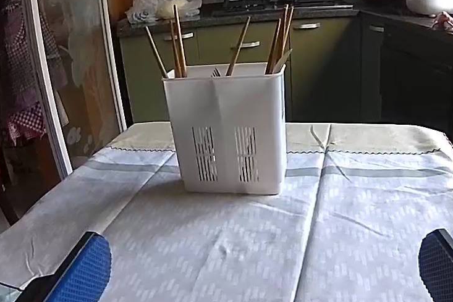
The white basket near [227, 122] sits 44.8 cm from the camera.
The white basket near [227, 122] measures 14.0 cm across.
